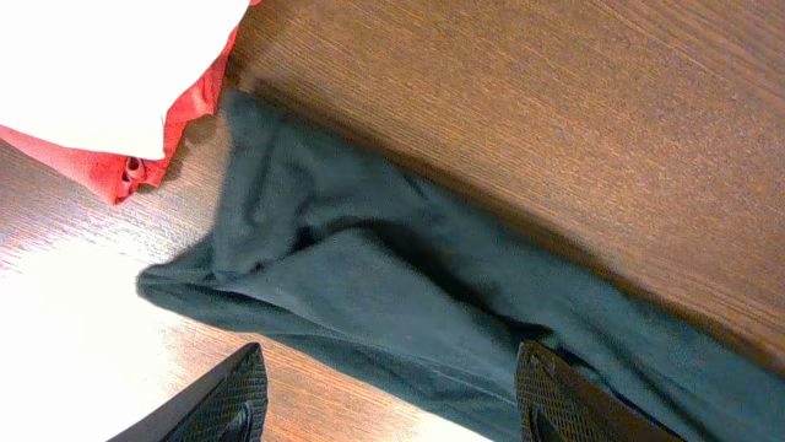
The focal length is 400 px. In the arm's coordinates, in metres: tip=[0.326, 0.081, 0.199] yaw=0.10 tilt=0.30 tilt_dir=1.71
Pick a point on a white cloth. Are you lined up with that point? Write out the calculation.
White cloth: pixel (98, 62)
Going straight down, the gripper lands at: (396, 225)
Error right in the image ≈ -0.178 m
Error up in the image ≈ 0.103 m
Image right, in the arm's axes = (cos(yaw), sin(yaw)) = (cos(0.10), sin(0.10)) = (0.995, 0.100)
Image up, in the arm's axes = (-sin(yaw), cos(yaw)) = (-0.100, 0.995)
Move = error right × image right + error up × image up = -0.178 × (0.995, 0.100) + 0.103 × (-0.100, 0.995) = (-0.187, 0.085) m
Goal = tip + move = (0.326, 0.081) + (-0.187, 0.085) = (0.139, 0.166) m
Length of the move = √((-0.187)² + 0.085²) = 0.205 m
Lined up (within 0.02 m)? 0.205 ≥ 0.02, so no
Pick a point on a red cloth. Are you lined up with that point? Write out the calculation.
Red cloth: pixel (172, 136)
Going straight down, the gripper lands at: (396, 225)
Error right in the image ≈ -0.163 m
Error up in the image ≈ 0.063 m
Image right, in the arm's axes = (cos(yaw), sin(yaw)) = (cos(0.10), sin(0.10)) = (0.995, 0.100)
Image up, in the arm's axes = (-sin(yaw), cos(yaw)) = (-0.100, 0.995)
Move = error right × image right + error up × image up = -0.163 × (0.995, 0.100) + 0.063 × (-0.100, 0.995) = (-0.168, 0.046) m
Goal = tip + move = (0.326, 0.081) + (-0.168, 0.046) = (0.158, 0.127) m
Length of the move = √((-0.168)² + 0.046²) = 0.174 m
Lined up (within 0.02 m)? 0.174 ≥ 0.02, so no
